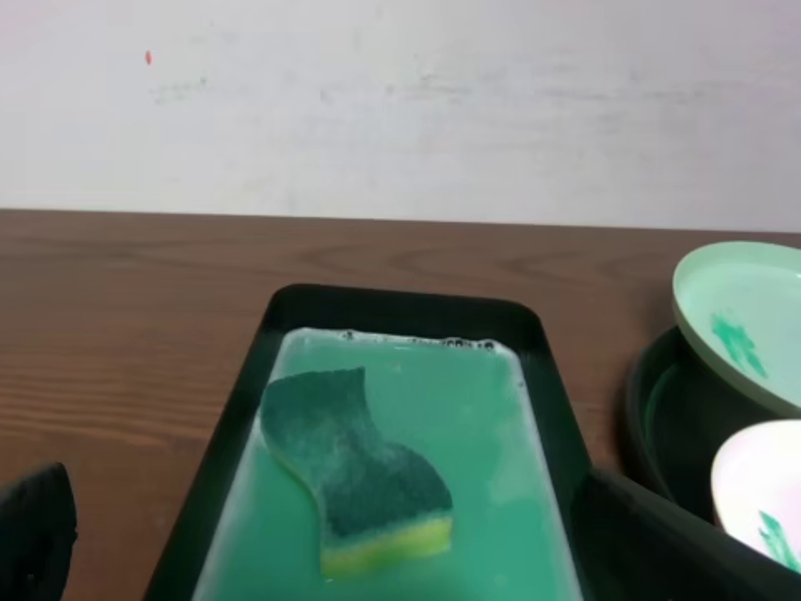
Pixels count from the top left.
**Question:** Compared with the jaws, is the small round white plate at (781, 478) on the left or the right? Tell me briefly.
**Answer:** I'm going with right.

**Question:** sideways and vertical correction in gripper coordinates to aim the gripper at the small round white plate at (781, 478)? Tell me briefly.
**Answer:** Shift 9.7 in right and 5.5 in down.

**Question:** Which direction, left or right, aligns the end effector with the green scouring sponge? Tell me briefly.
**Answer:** My answer: right.

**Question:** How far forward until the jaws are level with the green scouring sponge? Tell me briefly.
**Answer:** Estimated 5.7 in.

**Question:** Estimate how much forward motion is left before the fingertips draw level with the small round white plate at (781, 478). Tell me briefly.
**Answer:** That'd be 5.8 in.

